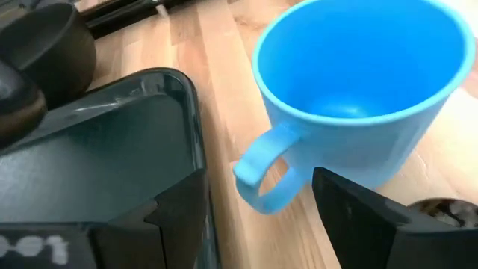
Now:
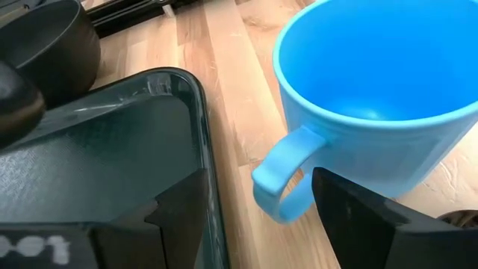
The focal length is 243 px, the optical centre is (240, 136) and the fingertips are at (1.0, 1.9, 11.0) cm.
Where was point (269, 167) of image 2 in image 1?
[248, 162]
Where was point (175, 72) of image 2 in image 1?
[169, 72]
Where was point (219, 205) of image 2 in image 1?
[210, 201]
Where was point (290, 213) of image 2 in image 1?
[275, 204]
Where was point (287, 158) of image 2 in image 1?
[265, 153]
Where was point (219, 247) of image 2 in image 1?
[210, 243]
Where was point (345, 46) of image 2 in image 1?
[324, 46]
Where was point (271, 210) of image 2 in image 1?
[253, 201]
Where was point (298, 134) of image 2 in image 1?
[275, 131]
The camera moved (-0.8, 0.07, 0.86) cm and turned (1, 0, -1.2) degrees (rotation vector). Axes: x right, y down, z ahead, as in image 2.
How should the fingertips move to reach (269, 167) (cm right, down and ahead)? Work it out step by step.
Match in image 1: (248, 162)
Lens distortion: small
Without the rotation = (248, 162) rotated by (-1, 0, 1.2) degrees = (247, 166)
Disparity in x = 247 − 269 = -22 px
Pixels from centre = 247 − 240 = 7 px
Depth = (focal length × move right − pixels from centre × move ahead) ÷ disparity = (243 × (-0.8) − 7 × 0.86) ÷ (-22) = (-194.4 − 6.02) ÷ (-22) = -200.42 ÷ (-22) = 9.1 cm
Right of the camera = (x − centre x) × depth ÷ focal length = (269 − 240) × 9.1 ÷ 243 = 1.1 cm
Down from the camera = (y − centre y) × depth ÷ focal length = (167 − 136) × 9.1 ÷ 243 = 1.2 cm
From the fingertips = (right, down, depth) − fingertips = (1.1, 1.2, 9.1) − (1.0, 1.9, 11.0) = (0.1, -0.7, -1.9) cm
Between the fingers? maybe
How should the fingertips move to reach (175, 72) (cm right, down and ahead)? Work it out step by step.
Match in image 1: (169, 72)
Lens distortion: small
Without the rotation = (169, 72) rotated by (-1, 0, 1.2) degrees = (171, 75)
Disparity in x = 171 − 175 = -4 px, too small to triangulate
Depth by eye ≈ 23.5 cm
Right of the camera = (x − centre x) × depth ÷ focal length = (175 − 240) × 23.5 ÷ 243 = -6.3 cm
Down from the camera = (y − centre y) × depth ÷ focal length = (72 − 136) × 23.5 ÷ 243 = -6.2 cm
From the fingertips = (right, down, depth) − fingertips = (-6.3, -6.2, 23.5) − (1.0, 1.9, 11.0) = (-7.3, -8.1, 12.5) cm
Between the fingers? no
